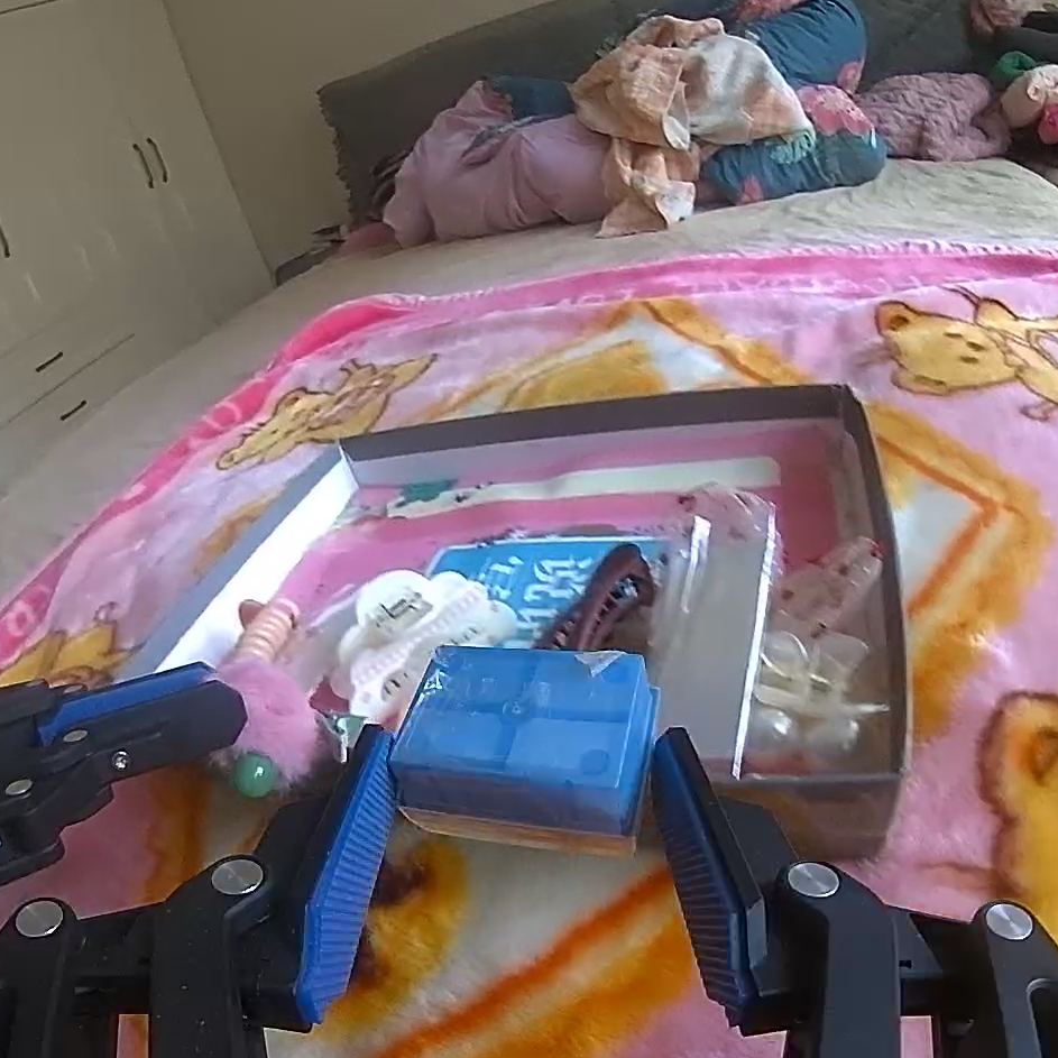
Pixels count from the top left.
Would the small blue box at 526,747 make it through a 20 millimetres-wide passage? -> no
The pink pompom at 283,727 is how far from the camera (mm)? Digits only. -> 182
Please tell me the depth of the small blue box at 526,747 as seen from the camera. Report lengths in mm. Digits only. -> 110
